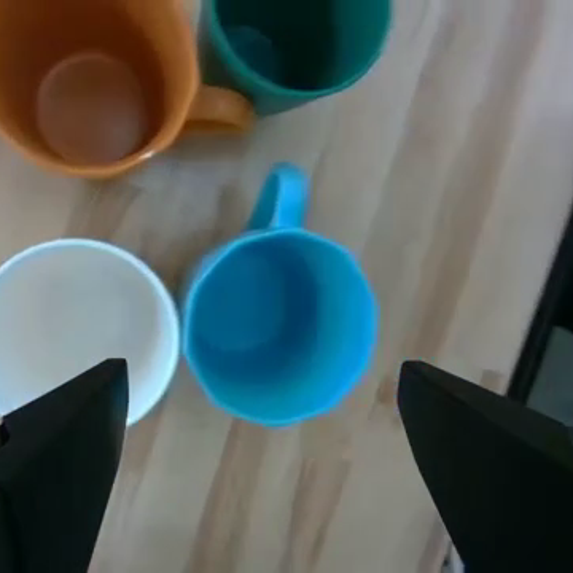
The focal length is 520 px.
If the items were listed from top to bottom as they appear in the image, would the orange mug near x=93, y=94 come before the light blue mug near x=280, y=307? Yes.
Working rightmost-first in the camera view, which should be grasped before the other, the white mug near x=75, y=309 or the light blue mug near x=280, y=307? The light blue mug.
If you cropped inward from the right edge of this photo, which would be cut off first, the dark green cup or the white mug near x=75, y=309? The dark green cup.
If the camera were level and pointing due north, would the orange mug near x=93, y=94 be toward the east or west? West.
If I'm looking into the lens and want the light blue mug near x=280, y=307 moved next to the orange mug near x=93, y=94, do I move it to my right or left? Right.
